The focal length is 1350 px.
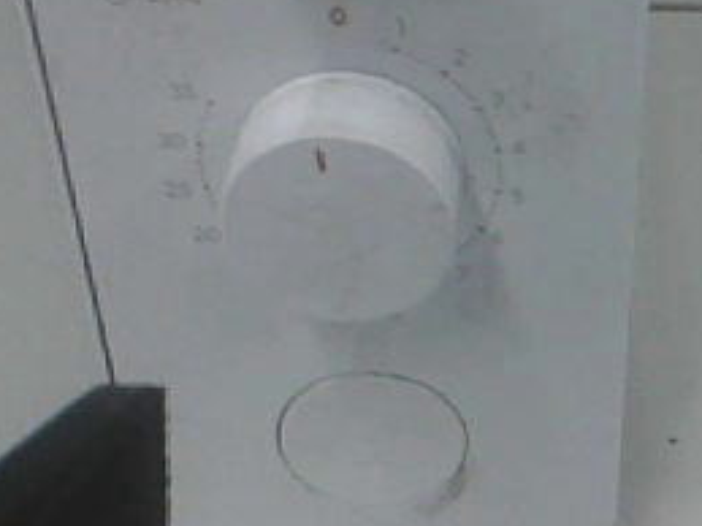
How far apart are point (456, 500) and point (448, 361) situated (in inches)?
1.45

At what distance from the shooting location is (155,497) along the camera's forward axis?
0.120m

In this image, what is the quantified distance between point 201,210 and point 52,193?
0.024 metres

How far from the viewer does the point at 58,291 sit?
247 millimetres

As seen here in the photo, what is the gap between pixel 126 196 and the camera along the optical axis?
0.761 feet

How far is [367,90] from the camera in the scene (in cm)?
20.8

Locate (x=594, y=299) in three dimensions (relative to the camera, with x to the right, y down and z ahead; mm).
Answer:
(42, 7, 235)

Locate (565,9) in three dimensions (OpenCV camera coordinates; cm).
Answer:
(3.2, -3.8, 20.0)

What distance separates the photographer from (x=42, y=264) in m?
0.244

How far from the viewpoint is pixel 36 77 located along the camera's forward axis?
0.720 ft

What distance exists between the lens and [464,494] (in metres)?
0.270

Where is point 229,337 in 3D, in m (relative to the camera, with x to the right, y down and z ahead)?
(-0.021, 0.013, 0.249)

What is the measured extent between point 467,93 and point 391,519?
10.1cm

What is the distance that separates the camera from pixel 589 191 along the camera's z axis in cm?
22.1

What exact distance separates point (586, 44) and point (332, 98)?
4.0cm

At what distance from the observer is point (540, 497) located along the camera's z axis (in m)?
0.269

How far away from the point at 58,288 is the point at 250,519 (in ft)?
0.211
